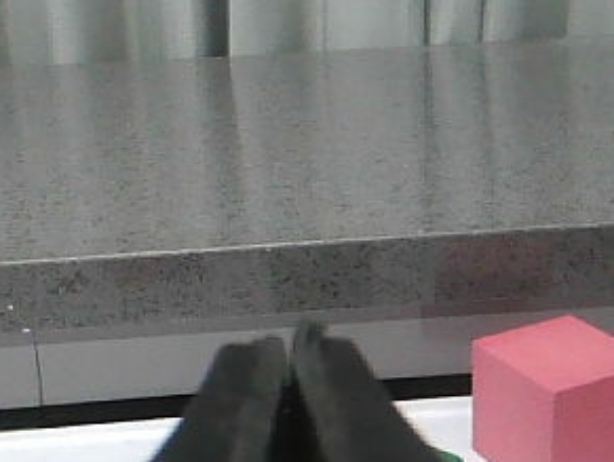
Which of point <81, 370> and point <539, 393> is at the front, depth-wise? Answer: point <539, 393>
Which of point <323, 190> and point <488, 406> is at the front, depth-wise? Answer: point <488, 406>
Which of point <163, 450> and point <602, 412> is at the front, depth-wise? Answer: point <163, 450>
Work out how far point <260, 361> is from the camera's viewpoint. [cm] Just the number. Answer: 11.7
Now find how far point <260, 361> is from point <323, 190>. [cm] Just the number. Answer: 51.4
